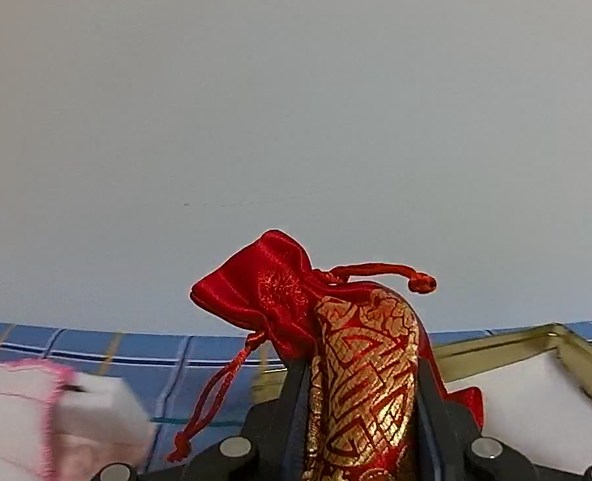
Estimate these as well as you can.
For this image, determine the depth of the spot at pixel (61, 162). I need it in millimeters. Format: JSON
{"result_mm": 365}
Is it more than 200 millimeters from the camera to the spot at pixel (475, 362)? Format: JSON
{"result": true}
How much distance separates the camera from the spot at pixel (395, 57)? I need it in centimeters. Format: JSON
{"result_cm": 32.1}
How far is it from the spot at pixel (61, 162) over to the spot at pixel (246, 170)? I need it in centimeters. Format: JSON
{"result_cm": 20.1}
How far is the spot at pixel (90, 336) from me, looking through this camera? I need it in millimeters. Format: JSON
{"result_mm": 430}
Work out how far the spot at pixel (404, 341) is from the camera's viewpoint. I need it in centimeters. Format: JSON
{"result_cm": 9.9}
